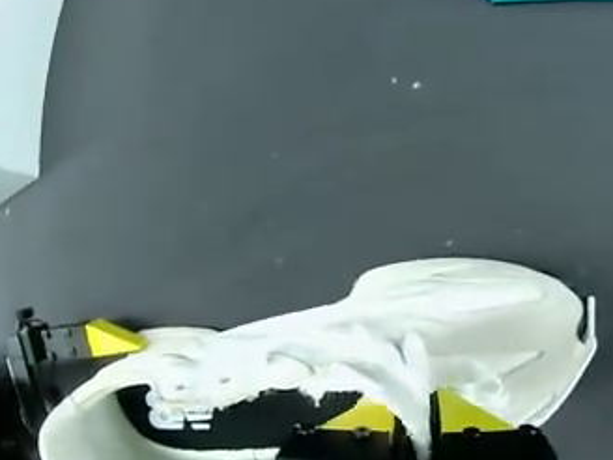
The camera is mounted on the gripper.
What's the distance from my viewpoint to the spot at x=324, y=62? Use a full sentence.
The camera is separated from the spot at x=324, y=62 by 240 millimetres.
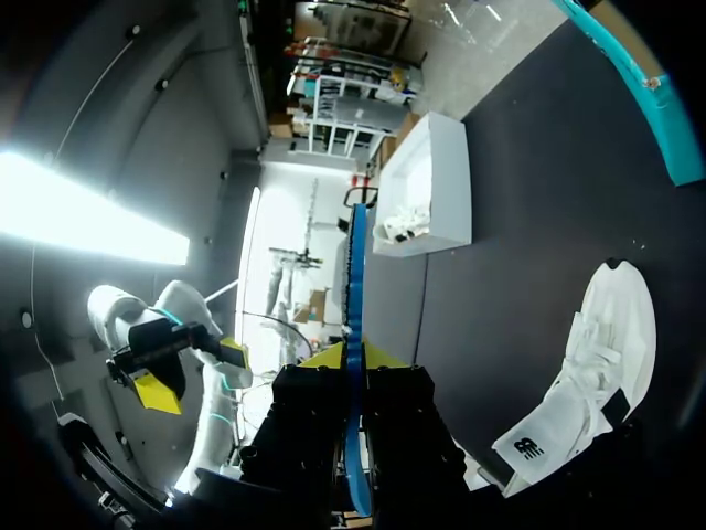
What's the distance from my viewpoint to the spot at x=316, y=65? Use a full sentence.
The camera is separated from the spot at x=316, y=65 by 2394 millimetres.
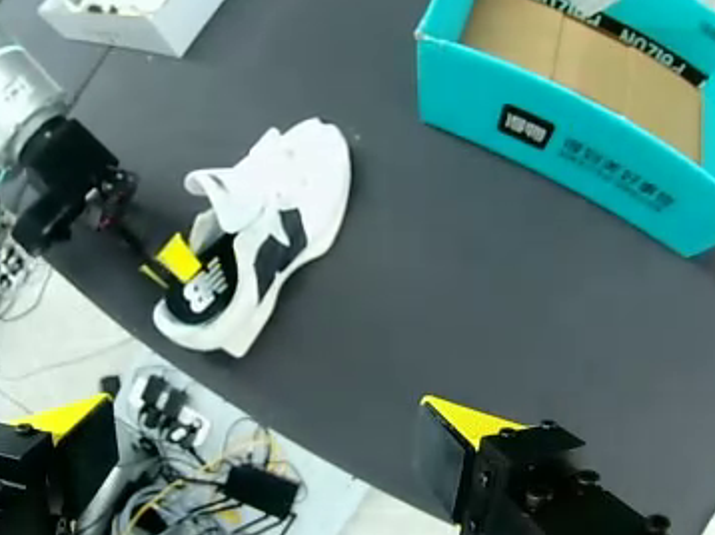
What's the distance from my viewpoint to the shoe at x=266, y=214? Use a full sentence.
The camera is separated from the shoe at x=266, y=214 by 395 millimetres.
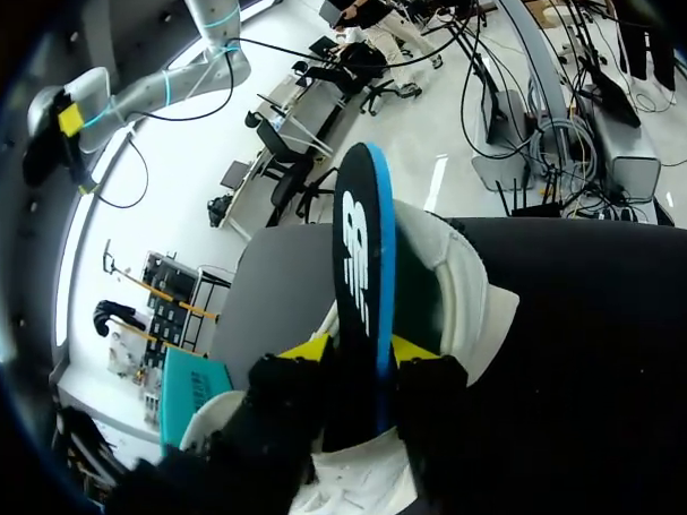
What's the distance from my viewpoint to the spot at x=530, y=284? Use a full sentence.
The camera is separated from the spot at x=530, y=284 by 130 millimetres.
